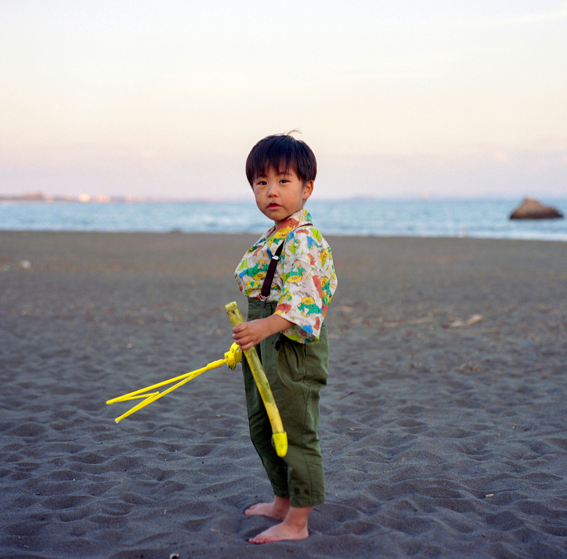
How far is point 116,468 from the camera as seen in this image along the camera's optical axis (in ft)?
10.2

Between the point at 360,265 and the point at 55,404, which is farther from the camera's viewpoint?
the point at 360,265

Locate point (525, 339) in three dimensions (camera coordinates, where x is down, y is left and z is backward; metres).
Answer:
(0.69, -2.79, -6.36)

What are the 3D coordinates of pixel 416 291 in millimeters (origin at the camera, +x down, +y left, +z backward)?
(213, -2429, -10078)

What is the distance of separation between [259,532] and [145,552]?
0.48m

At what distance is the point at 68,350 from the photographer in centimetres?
584

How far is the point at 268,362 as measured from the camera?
2.22 meters

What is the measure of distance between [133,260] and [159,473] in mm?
12692

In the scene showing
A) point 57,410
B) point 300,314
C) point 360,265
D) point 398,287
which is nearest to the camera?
point 300,314

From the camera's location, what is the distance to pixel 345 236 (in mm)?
26047

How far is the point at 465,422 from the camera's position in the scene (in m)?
3.87

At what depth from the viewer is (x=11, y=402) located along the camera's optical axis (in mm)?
4215

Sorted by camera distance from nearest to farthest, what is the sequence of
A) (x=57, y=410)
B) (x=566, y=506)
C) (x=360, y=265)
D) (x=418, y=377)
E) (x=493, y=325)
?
(x=566, y=506) → (x=57, y=410) → (x=418, y=377) → (x=493, y=325) → (x=360, y=265)

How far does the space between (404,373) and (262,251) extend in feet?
11.0

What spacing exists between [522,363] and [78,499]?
426 cm

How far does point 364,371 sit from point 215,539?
3.14m

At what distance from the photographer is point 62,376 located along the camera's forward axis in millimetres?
4945

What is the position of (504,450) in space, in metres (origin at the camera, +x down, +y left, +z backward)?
(1.05, -1.35, -3.38)

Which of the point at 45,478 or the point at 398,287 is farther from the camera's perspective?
the point at 398,287

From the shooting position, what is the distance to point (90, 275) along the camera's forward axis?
475 inches

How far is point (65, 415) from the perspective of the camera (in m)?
3.99

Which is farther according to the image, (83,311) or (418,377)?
(83,311)

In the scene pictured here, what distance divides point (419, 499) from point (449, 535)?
0.34 m
